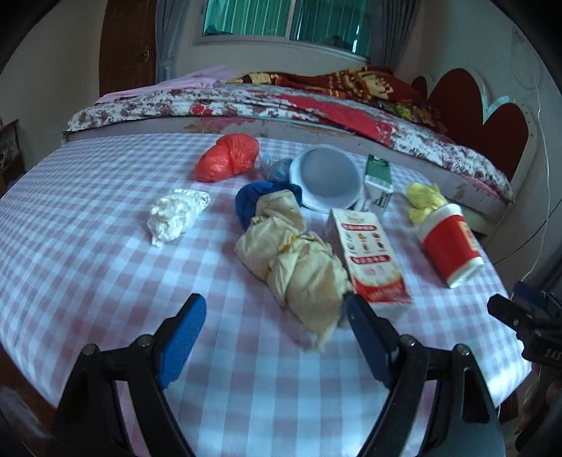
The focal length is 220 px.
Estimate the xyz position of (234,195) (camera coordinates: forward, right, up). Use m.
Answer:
(0.262, -0.050, 0.055)

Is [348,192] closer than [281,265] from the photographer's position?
No

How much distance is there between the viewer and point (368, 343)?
0.075 meters

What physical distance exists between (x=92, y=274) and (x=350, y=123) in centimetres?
59.1

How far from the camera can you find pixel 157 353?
0.058 m

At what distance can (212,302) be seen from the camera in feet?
0.506

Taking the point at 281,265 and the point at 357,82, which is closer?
the point at 281,265

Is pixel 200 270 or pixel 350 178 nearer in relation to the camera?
pixel 200 270

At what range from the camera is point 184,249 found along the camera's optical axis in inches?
7.45

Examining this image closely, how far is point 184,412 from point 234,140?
0.301m

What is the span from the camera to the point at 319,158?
0.766 ft

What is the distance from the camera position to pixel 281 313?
0.510 feet

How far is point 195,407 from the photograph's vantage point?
9.5 cm

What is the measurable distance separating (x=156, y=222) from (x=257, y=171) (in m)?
0.191

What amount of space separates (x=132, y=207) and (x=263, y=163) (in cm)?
18.4

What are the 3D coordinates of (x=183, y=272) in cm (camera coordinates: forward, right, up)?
(17.1, -7.8, -2.7)

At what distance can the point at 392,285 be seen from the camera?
144 millimetres
